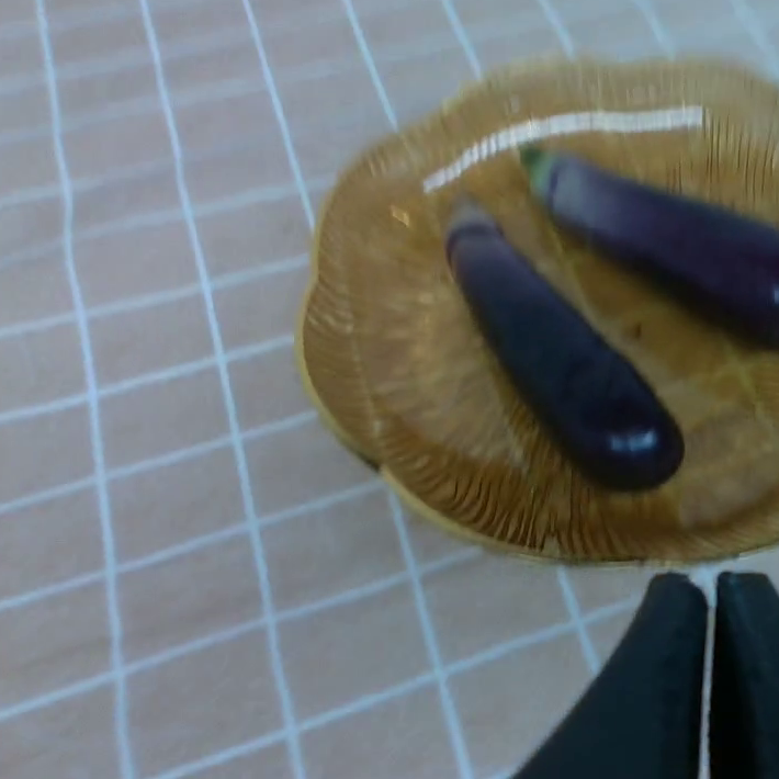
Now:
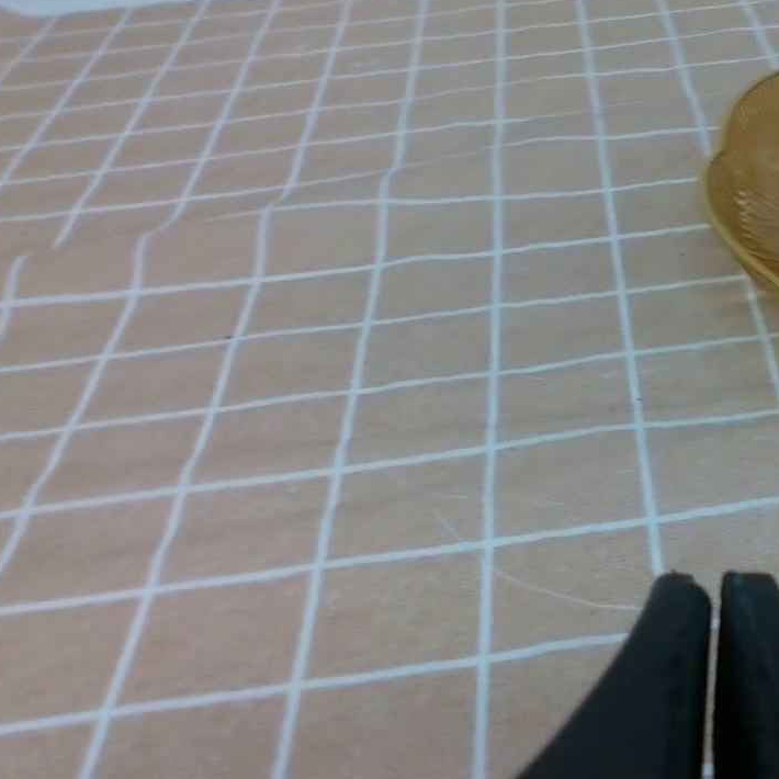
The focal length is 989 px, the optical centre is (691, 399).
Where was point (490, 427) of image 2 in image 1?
[116, 644]
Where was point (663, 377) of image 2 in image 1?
[289, 551]
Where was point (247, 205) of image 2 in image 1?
out of view
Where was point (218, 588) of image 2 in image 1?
out of view
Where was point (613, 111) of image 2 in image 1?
[199, 165]
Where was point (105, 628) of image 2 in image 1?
out of view
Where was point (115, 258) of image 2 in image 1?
out of view
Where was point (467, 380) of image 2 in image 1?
[83, 584]
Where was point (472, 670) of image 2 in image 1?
out of view
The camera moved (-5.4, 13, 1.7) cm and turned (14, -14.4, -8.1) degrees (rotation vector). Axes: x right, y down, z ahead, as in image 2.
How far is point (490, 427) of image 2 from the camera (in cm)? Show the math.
Match in image 1: (116, 644)
Lens distortion: small
Without the rotation = (116, 644) rotated by (-14, 14.4, 8.1) degrees = (337, 810)
Disparity in y = 810 - 427 = 383 px
Pixels from centre = 810 - 399 = 411 px
Depth = (focal length · move down - pixels from centre · move ahead) / disparity = (989 · 13 - 411 · 1.7) / 383 = (12857 - 698.7) / 383 = 12158.3 / 383 = 31.7 cm
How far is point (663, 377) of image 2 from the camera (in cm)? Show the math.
Match in image 1: (289, 551)
Lens distortion: small
Without the rotation = (289, 551) rotated by (-14, 14.4, 8.1) degrees = (508, 751)
Disparity in y = 751 - 377 = 374 px
Pixels from centre = 751 - 399 = 352 px
Depth = (focal length · move down - pixels from centre · move ahead) / disparity = (989 · 13 - 352 · 1.7) / 374 = (12857 - 598.4) / 374 = 12258.6 / 374 = 32.8 cm
